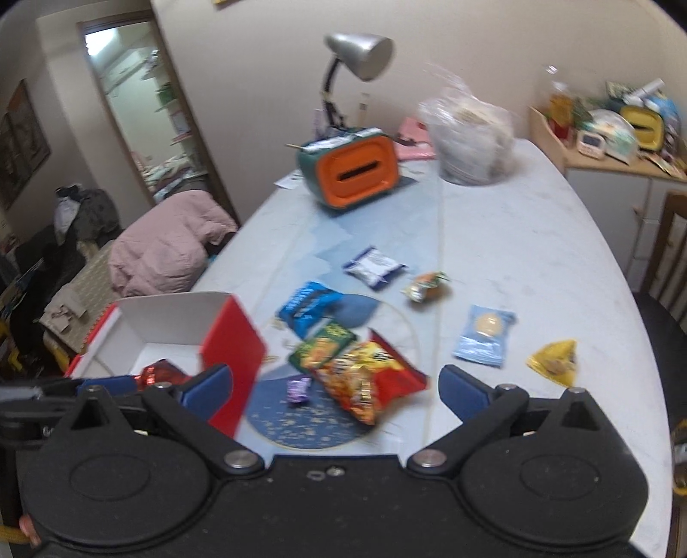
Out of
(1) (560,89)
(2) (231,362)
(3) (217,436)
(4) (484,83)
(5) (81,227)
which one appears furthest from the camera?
(5) (81,227)

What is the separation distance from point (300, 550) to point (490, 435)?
0.167 ft

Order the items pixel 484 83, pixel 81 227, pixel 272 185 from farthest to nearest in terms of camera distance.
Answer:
1. pixel 81 227
2. pixel 272 185
3. pixel 484 83

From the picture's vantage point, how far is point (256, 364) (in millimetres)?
409

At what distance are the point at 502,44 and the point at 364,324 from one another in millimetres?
948

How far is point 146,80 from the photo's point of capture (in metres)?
2.382

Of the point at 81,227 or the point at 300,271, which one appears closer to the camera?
the point at 300,271

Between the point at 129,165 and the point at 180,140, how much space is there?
117.9 centimetres

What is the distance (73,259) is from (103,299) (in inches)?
13.11

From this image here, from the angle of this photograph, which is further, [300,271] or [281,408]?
[300,271]

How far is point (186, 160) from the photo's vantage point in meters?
3.251

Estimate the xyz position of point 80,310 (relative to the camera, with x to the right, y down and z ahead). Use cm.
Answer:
(-141.3, 9.7, 134.1)

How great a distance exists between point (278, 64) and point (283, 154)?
367 millimetres

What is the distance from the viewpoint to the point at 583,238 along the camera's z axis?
16.80 inches

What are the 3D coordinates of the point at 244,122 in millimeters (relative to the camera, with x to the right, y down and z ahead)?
(-362, -664, 1083)

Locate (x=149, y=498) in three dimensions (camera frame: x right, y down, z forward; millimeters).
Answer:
(-33, 36, 40)

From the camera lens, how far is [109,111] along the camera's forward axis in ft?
4.838

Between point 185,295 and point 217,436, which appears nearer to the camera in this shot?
point 217,436

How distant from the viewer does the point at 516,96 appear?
752 millimetres

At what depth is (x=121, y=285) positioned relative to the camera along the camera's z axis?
100.2 centimetres

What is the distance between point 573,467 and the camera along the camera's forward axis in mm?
44

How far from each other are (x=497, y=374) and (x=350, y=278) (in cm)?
27.4

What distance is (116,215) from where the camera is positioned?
5.403 ft
